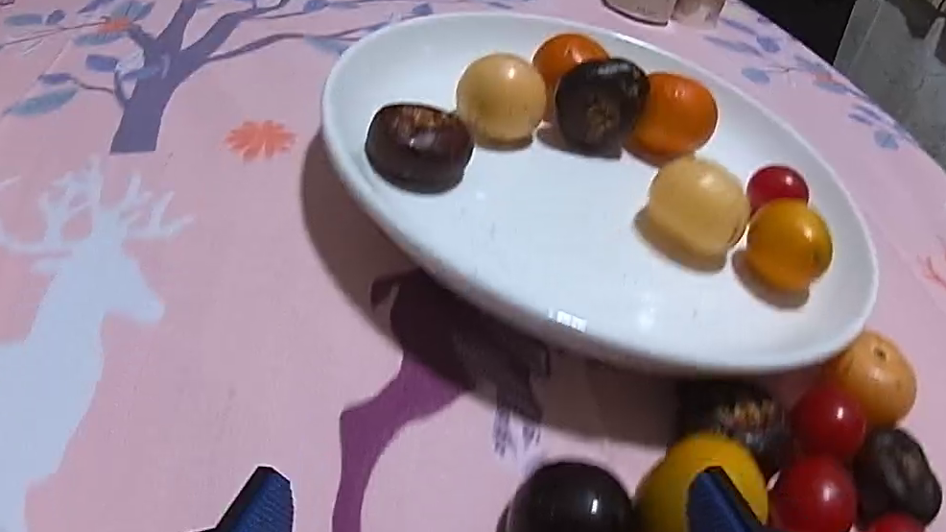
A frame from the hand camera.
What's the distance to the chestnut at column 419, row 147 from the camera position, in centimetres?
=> 21.1 centimetres
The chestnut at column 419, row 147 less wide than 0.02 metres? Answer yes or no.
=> no
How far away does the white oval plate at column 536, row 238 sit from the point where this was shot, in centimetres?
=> 22.2 centimetres
